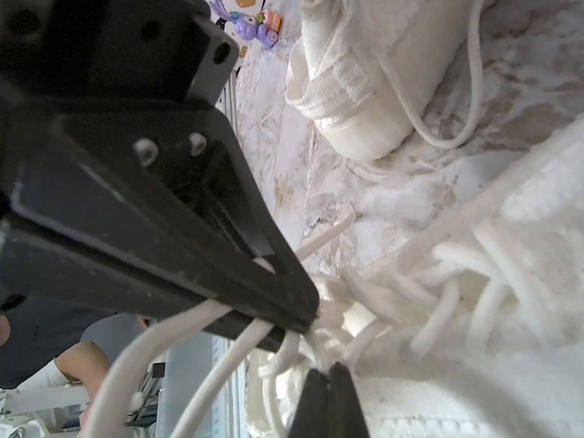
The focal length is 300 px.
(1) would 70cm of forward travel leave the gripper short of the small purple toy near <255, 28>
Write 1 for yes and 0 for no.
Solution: 0
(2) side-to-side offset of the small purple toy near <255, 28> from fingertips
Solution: Just about 4.1in left.
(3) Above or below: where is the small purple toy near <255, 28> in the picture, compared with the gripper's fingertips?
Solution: In the picture, the small purple toy near <255, 28> is above the gripper's fingertips.
